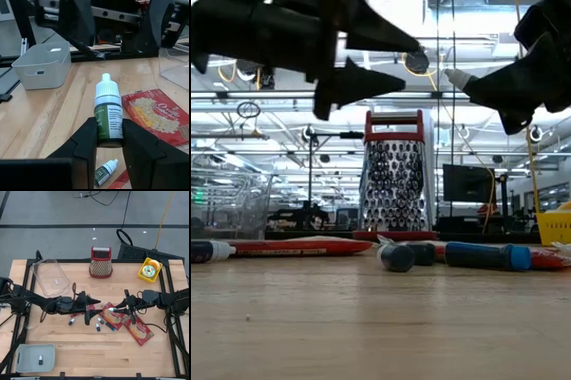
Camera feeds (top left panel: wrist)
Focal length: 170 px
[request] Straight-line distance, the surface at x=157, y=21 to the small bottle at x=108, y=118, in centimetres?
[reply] approximately 12.7cm
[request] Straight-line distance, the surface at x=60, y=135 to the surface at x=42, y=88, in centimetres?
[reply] approximately 20.9cm
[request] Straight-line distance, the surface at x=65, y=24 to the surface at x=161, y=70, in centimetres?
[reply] approximately 36.8cm
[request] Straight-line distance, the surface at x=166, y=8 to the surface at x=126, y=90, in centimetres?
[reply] approximately 27.3cm
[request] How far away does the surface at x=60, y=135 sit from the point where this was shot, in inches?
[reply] approximately 13.1in
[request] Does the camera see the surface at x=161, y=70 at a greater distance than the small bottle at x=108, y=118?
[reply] yep
